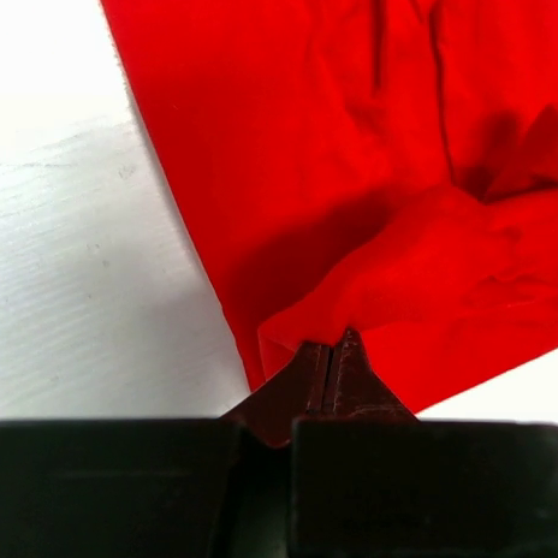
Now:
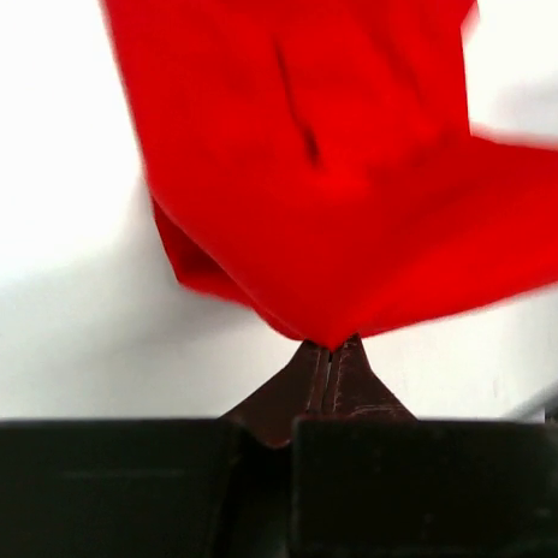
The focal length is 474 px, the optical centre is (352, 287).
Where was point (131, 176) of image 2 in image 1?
hidden
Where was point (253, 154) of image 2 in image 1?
hidden
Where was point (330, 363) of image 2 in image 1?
on the gripper
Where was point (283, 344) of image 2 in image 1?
hidden
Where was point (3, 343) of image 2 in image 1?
out of view
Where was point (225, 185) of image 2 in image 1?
hidden
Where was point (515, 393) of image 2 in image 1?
out of view
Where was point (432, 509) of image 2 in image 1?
on the gripper
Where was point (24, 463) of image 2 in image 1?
on the gripper
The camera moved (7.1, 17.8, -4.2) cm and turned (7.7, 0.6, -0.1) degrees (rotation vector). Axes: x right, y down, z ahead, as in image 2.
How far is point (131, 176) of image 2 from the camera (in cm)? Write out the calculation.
In image 1: hidden, so can't triangulate
Depth ≈ 26.9 cm
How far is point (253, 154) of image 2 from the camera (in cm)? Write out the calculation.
In image 1: hidden, so can't triangulate
Depth ≈ 28.6 cm
